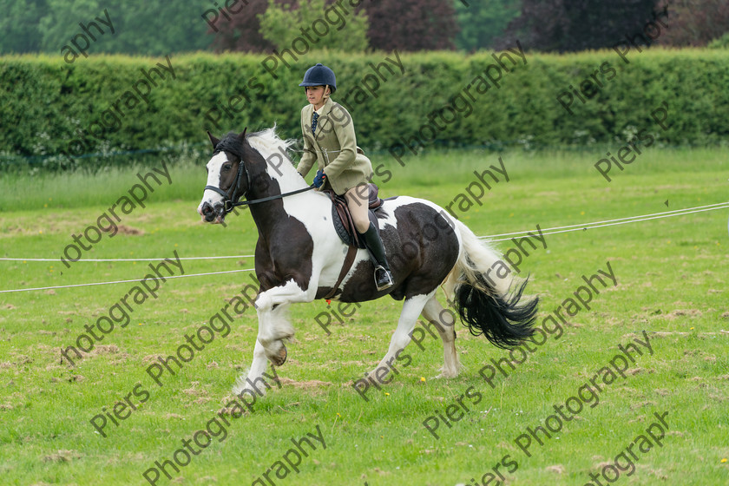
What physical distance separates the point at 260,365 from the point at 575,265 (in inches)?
338

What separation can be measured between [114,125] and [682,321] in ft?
55.3

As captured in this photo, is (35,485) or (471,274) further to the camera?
(471,274)

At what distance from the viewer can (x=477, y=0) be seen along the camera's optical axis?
59.8m

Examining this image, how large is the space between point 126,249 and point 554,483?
13.3m

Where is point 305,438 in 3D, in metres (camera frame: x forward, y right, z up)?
(6.36, -0.45, -1.50)

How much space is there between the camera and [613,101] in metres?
28.5

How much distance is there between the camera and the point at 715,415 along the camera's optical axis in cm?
663

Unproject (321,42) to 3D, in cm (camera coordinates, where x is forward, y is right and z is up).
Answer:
(3475, -181, 841)

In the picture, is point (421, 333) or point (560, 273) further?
point (560, 273)

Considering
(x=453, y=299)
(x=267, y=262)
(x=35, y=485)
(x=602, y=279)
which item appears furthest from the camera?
(x=602, y=279)

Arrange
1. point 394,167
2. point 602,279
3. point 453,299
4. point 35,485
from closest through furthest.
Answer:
point 35,485 → point 453,299 → point 602,279 → point 394,167

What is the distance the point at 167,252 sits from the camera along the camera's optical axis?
16.9m

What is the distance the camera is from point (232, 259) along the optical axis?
634 inches

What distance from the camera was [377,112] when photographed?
26.0 metres

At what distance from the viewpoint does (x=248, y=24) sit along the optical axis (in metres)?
40.6

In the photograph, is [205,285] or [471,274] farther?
[205,285]

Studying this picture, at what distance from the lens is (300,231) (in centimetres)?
723

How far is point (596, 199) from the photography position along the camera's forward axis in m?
21.7

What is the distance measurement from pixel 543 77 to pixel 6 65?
1690 centimetres

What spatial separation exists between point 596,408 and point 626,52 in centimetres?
2366

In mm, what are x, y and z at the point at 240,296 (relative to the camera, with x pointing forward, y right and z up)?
(12930, -1935, -835)

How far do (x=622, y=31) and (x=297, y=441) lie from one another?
38457 mm
